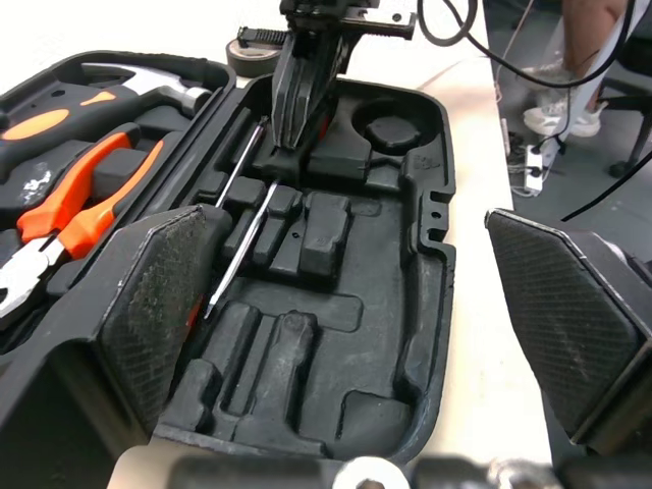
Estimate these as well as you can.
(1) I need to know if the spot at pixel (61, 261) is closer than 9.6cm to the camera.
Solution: No
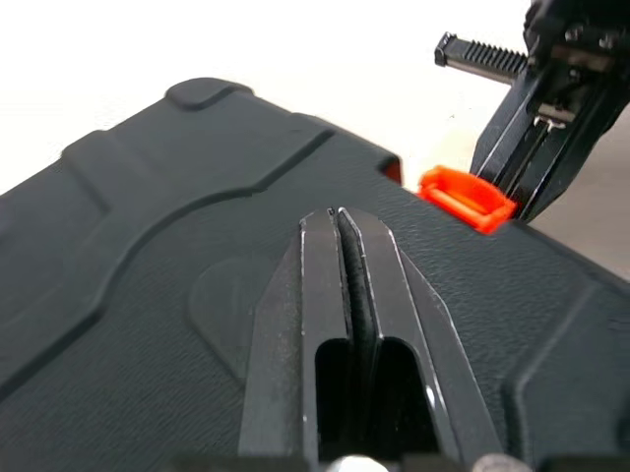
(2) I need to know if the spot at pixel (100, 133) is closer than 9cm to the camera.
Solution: No
